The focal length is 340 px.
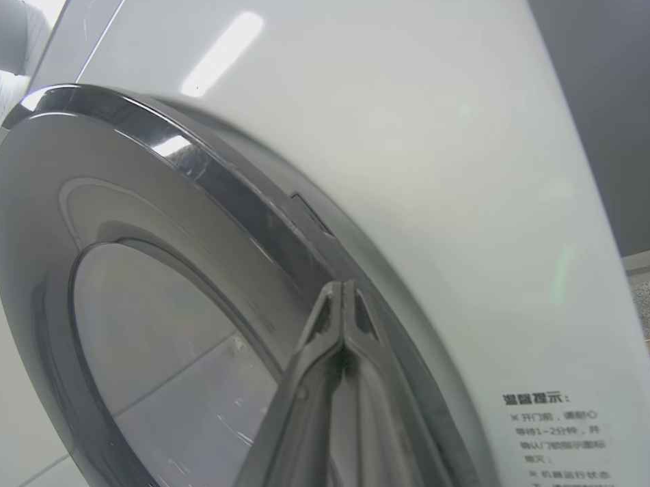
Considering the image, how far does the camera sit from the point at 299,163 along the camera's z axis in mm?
141

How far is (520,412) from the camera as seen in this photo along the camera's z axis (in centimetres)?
12.1

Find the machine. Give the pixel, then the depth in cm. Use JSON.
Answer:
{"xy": [456, 169], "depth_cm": 11.1}

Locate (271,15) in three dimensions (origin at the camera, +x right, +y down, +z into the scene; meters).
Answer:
(-0.021, -0.091, 0.134)

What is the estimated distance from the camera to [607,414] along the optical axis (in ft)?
0.35

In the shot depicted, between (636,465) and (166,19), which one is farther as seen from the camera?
(166,19)

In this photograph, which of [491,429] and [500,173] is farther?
[491,429]

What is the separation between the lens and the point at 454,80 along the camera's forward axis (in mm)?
105

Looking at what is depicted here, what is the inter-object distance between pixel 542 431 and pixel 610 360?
1.47 inches

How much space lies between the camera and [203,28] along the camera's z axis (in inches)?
6.04

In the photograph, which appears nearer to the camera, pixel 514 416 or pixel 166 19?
pixel 514 416

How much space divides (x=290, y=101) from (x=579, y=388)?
0.15m

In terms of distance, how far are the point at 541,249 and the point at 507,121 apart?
4.2cm

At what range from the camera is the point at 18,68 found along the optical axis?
268mm

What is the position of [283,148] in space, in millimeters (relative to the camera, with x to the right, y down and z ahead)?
(-18, -40, 143)

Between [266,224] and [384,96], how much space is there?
0.06m

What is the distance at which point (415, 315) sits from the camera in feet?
0.41

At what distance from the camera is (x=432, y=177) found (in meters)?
0.12
